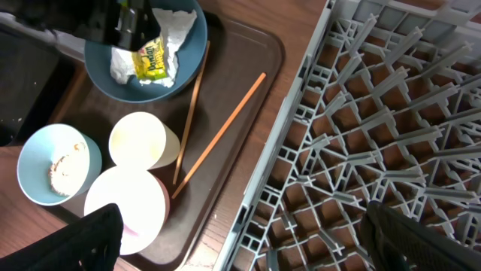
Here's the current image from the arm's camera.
**Question:** Which horizontal direction in the frame leads the light-blue bowl located at (49,145) to the brown tray located at (246,49)?
1. right 2. left
**Answer:** 1.

**Question:** What vertical direction in the picture is the light-blue bowl located at (49,145) from the brown tray located at (246,49), up or down?
1. up 2. down
**Answer:** 2.

